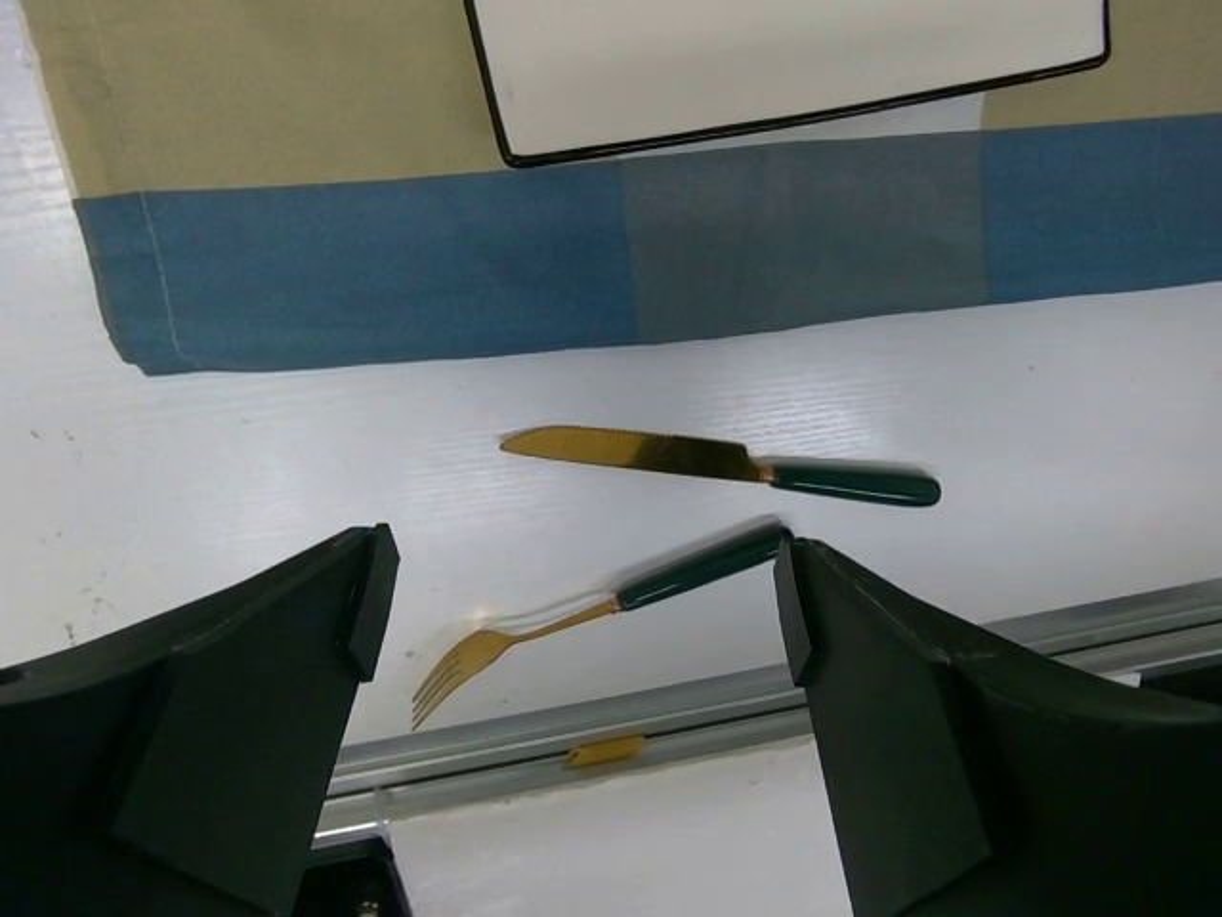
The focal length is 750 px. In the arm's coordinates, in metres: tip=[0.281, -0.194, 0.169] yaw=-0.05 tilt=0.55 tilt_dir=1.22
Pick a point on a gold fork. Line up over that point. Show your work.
Gold fork: pixel (594, 616)
Going straight down, the gripper lands at: (527, 366)
Gap right in the picture ≈ 0.026 m
Gap up in the picture ≈ -0.114 m
Picture right, in the arm's axes = (cos(yaw), sin(yaw)) = (cos(-0.05), sin(-0.05)) = (0.999, -0.050)
Picture up, in the arm's axes = (-sin(yaw), cos(yaw)) = (0.050, 0.999)
Move = gap right · picture right + gap up · picture up = 0.026 · (0.999, -0.050) + (-0.114) · (0.050, 0.999) = (0.020, -0.115) m
Goal = tip + move = (0.281, -0.194) + (0.020, -0.115) = (0.301, -0.309) m
Length of the move = √(0.020² + (-0.115)²) = 0.117 m
Lined up before the move (within 0.02 m)? 0.117 ≥ 0.02, so no
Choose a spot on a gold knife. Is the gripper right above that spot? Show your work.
Gold knife: pixel (716, 465)
Going straight down, the gripper lands at: (527, 366)
Gap right in the picture ≈ 0.079 m
Gap up in the picture ≈ -0.045 m
Picture right, in the arm's axes = (cos(yaw), sin(yaw)) = (cos(-0.05), sin(-0.05)) = (0.999, -0.050)
Picture up, in the arm's axes = (-sin(yaw), cos(yaw)) = (0.050, 0.999)
Move = gap right · picture right + gap up · picture up = 0.079 · (0.999, -0.050) + (-0.045) · (0.050, 0.999) = (0.077, -0.049) m
Goal = tip + move = (0.281, -0.194) + (0.077, -0.049) = (0.358, -0.243) m
Length of the move = √(0.077² + (-0.049)²) = 0.091 m
Lined up (within 0.02 m)? 0.091 ≥ 0.02, so no
